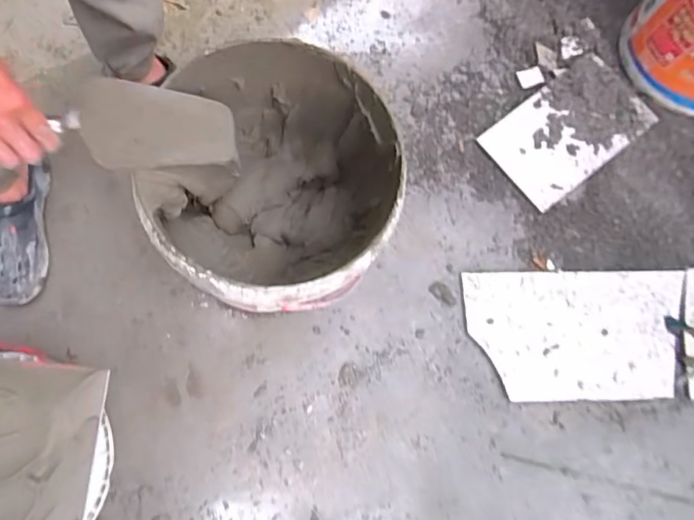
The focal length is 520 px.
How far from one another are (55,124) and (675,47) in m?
1.022

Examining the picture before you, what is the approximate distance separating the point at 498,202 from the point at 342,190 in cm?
33.8

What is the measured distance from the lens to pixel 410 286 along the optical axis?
0.942 metres

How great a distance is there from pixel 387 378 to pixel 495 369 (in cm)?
18.1

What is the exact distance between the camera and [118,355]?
81.4cm

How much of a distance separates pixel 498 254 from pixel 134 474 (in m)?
0.727

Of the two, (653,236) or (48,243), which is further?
(653,236)

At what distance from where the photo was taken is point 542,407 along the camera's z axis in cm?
92.5

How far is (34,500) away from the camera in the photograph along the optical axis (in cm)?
44.0

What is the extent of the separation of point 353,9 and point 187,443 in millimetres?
876

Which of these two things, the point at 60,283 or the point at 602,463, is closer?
the point at 60,283

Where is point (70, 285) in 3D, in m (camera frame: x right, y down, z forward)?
(-0.474, 0.044, 0.825)

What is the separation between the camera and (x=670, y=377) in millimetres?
975

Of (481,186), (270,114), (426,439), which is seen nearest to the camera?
(270,114)

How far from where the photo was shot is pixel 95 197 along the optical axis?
864 millimetres

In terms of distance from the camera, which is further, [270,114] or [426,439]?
[426,439]

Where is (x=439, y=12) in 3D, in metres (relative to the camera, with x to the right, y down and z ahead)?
(0.179, -0.501, 1.094)

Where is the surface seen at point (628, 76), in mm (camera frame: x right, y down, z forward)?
(521, -349, 1091)

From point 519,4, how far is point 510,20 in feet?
0.136

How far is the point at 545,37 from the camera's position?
3.622 feet

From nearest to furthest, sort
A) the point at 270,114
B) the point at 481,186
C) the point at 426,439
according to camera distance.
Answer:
1. the point at 270,114
2. the point at 426,439
3. the point at 481,186

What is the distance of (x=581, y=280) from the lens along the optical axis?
3.241 ft

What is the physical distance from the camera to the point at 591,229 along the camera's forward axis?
1.027 meters
